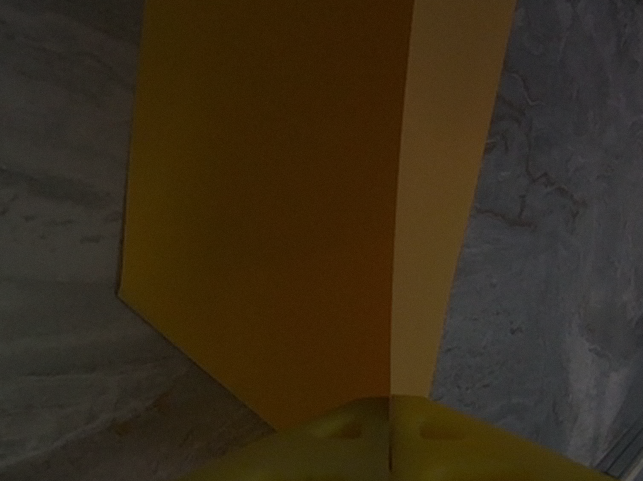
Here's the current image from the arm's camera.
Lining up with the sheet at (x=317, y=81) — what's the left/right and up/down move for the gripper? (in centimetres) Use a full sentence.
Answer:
In the plane perpendicular to the gripper's axis, the tool must move to align with the sheet at (x=317, y=81) by 0.8 cm left and 4.8 cm up.
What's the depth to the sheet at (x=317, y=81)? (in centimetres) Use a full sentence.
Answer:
The distance between the lens and the sheet at (x=317, y=81) is 7.9 cm.
